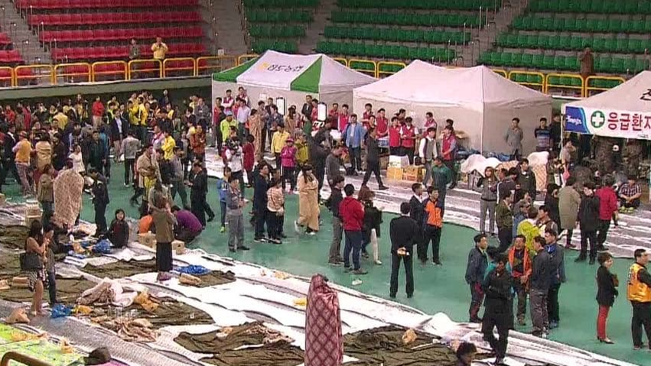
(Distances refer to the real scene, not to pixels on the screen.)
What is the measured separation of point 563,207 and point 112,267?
20.4 ft

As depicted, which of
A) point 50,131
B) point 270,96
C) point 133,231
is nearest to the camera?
point 133,231

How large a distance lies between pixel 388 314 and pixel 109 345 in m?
3.29

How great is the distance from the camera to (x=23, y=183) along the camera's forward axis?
2056 centimetres

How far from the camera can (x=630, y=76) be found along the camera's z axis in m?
24.1

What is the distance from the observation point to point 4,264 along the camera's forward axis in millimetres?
15842

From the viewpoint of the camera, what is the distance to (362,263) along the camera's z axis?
53.1 ft

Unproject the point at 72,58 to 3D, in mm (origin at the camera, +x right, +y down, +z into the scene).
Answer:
(-6516, -3212, 29895)

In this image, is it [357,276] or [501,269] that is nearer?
[501,269]

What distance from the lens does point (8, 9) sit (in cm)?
3074

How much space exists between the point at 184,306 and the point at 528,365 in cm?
423

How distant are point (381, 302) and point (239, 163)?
653cm

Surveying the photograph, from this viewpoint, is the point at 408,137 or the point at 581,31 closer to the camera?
the point at 408,137

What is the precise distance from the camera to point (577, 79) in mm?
24738

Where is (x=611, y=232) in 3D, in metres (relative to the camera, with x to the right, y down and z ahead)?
(4.20, 0.73, 17.37)

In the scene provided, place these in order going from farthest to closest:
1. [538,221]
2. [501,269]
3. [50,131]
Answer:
[50,131] > [538,221] > [501,269]

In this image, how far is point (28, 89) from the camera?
27.2 meters

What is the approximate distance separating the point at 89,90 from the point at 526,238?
55.4ft

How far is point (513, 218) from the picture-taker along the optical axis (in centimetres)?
1564

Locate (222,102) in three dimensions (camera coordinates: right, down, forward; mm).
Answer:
(-2352, -1860, 26768)

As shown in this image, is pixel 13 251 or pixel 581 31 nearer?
pixel 13 251

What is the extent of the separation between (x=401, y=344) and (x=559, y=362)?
5.51ft

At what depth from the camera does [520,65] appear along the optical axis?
27.0m
